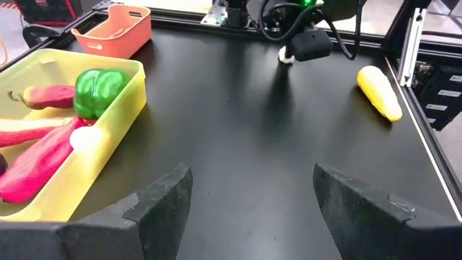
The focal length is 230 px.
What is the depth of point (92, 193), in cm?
28.6
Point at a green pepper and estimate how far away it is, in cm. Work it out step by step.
Location: (102, 83)
Edge pixels: (76, 112), (111, 69)
Size in pixels = sqrt((111 - 76)^2 + (112 - 69)^2) = 55 px
Real size ≈ 7.6 cm
Depth = focal length * real size / size in pixels = 230 * 7.6 / 55 = 31.8 cm
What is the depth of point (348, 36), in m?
0.56
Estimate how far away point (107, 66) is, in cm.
37.1
